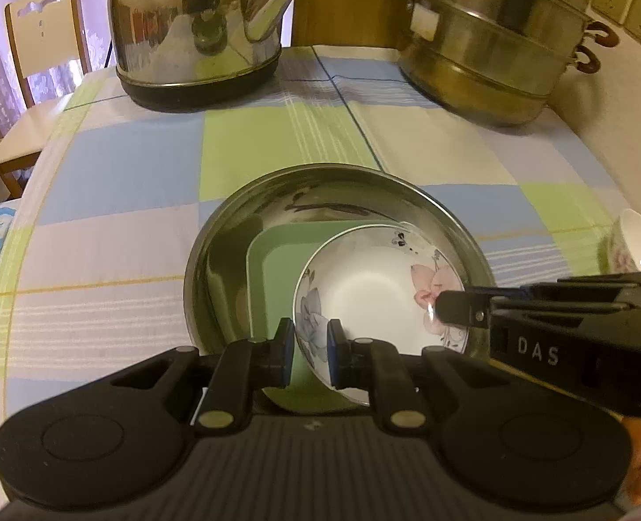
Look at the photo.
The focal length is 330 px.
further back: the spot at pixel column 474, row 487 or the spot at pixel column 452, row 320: The spot at pixel column 452, row 320
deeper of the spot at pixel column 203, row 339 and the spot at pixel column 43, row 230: The spot at pixel column 43, row 230
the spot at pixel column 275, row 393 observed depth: 169 mm
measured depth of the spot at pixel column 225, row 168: 286 mm
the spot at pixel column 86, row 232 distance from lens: 229 mm
